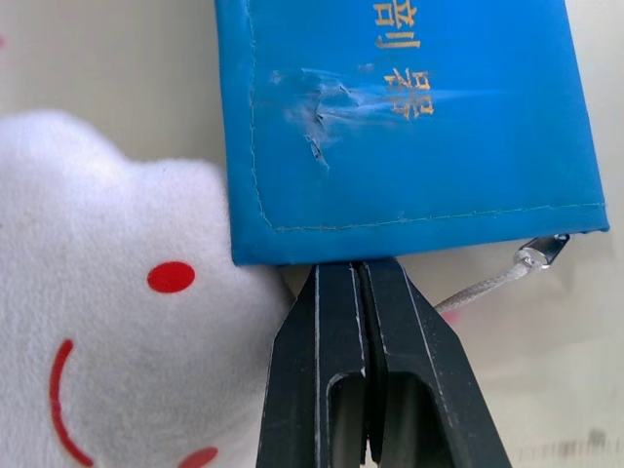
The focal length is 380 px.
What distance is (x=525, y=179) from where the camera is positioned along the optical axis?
91 mm

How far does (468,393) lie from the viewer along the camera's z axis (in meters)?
0.056

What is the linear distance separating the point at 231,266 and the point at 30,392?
0.147 feet

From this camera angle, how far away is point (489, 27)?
0.094m

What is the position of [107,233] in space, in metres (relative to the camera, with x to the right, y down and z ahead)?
(-0.043, 0.001, 0.081)

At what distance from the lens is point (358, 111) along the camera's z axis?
90 mm

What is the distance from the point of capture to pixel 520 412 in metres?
0.105

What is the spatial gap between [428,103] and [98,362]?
92 mm

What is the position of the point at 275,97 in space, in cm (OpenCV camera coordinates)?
(-0.8, -3.1, 9.0)

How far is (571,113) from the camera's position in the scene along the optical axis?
3.72 inches

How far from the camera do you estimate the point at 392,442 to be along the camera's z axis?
6.2 centimetres

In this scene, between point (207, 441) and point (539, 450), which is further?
point (539, 450)

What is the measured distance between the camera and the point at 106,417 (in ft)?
0.246

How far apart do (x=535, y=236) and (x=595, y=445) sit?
0.065m

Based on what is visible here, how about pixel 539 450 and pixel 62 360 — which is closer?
pixel 62 360

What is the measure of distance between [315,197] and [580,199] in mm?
64

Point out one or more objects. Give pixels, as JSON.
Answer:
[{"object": "cord", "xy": [510, 274]}]
